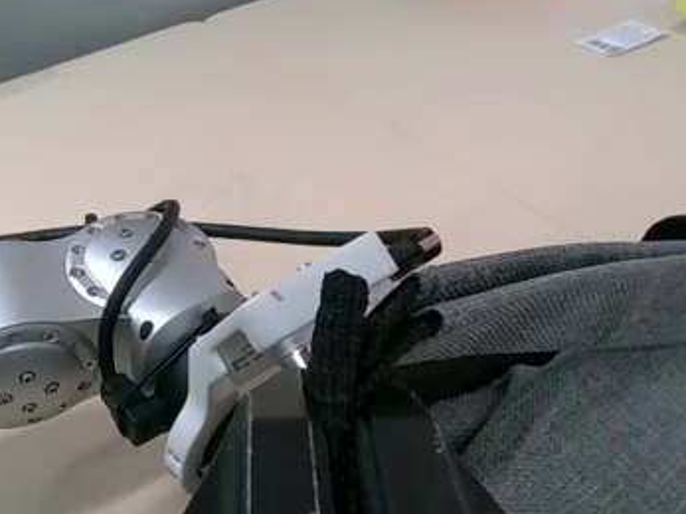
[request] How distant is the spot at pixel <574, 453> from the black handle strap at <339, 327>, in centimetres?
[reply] About 5.4 centimetres
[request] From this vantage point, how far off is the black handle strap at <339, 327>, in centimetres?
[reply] About 8.4 centimetres
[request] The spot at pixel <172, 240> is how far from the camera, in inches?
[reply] About 10.4 inches
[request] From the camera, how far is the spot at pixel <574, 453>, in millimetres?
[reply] About 119 millimetres
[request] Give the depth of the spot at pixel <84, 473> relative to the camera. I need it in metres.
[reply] About 0.303 metres
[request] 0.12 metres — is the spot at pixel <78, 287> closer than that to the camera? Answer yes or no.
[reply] No
